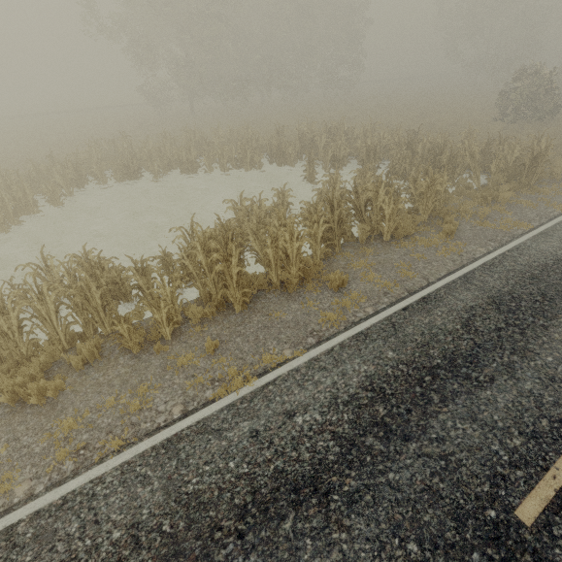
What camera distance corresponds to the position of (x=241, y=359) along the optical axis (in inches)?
252

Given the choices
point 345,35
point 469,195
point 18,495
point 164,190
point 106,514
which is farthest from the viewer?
point 345,35

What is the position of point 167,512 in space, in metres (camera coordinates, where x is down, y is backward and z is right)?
(3.06, -4.08, -1.50)

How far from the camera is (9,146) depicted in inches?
967

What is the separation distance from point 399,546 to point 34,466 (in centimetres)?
541

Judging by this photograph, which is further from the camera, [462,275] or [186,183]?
[186,183]

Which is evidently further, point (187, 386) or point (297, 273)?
point (297, 273)

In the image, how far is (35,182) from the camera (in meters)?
16.0

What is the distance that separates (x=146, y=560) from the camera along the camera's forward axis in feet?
12.1

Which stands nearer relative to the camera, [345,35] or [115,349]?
[115,349]

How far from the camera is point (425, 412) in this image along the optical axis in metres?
5.04

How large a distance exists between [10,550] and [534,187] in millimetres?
17890

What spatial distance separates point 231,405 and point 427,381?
11.4 ft

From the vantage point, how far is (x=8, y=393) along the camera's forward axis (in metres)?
5.67

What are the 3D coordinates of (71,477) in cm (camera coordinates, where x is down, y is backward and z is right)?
(293, -460, -314)

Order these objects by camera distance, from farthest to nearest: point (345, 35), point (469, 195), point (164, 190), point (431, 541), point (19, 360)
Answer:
point (345, 35) > point (164, 190) > point (469, 195) > point (19, 360) > point (431, 541)

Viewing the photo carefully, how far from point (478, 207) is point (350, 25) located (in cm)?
3270

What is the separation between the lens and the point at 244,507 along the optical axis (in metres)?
4.08

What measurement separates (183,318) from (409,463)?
5.46 m

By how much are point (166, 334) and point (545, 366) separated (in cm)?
741

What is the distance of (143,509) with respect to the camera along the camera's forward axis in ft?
13.6

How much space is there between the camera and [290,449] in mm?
4670
